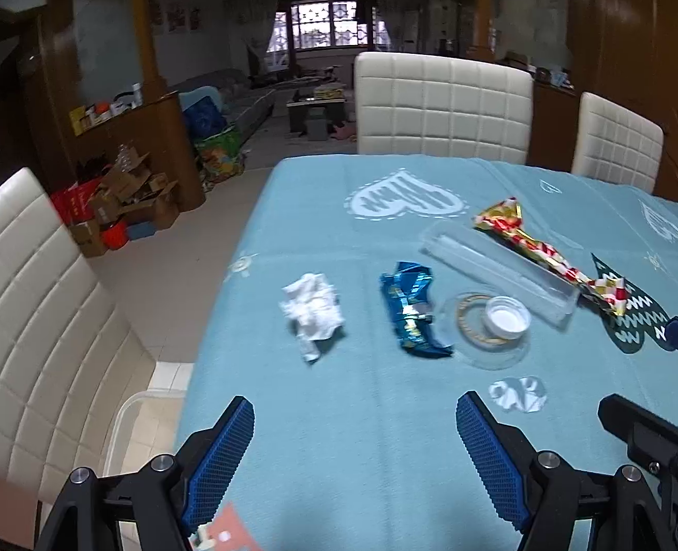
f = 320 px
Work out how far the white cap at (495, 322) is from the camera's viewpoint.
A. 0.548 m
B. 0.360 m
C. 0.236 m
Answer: C
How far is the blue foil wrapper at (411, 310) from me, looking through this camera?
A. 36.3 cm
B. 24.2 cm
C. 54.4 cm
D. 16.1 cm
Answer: B
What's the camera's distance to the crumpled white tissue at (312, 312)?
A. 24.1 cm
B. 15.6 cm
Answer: A
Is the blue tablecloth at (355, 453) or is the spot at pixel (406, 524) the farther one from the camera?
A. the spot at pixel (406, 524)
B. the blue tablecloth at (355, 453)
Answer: B
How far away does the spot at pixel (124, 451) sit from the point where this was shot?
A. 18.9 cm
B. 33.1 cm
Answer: B
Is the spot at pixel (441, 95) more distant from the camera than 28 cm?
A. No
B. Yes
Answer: B
